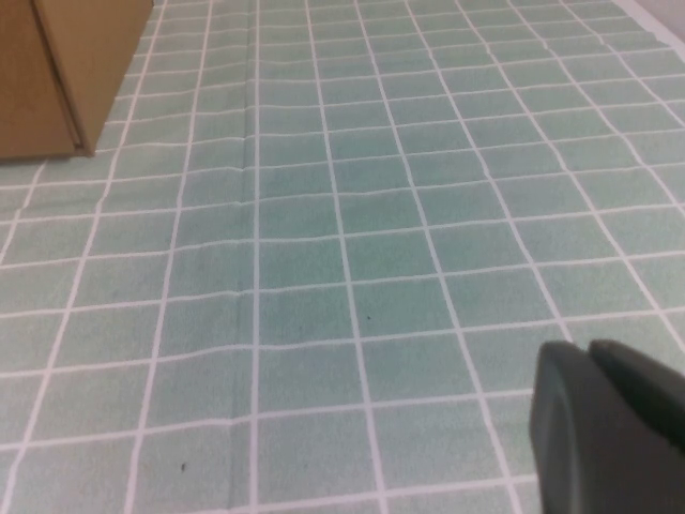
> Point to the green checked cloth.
[352, 268]
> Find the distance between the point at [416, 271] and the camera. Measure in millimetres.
about 336 mm
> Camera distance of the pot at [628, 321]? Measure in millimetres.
I don't see the pot anywhere in the frame.
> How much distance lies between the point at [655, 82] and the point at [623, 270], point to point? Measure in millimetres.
about 222 mm
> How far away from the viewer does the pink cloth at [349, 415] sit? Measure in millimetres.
This image doesn't seem to have a pink cloth in it.
